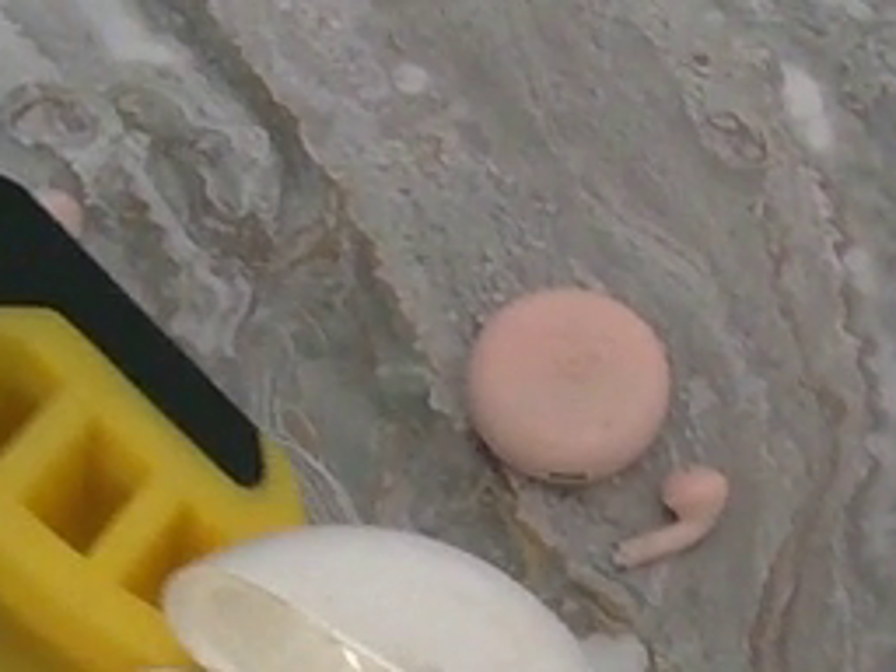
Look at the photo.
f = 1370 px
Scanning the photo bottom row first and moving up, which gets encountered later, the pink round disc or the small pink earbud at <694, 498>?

The pink round disc

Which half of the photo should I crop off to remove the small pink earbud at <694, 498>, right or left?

Right

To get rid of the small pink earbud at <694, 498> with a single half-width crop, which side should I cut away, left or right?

Right

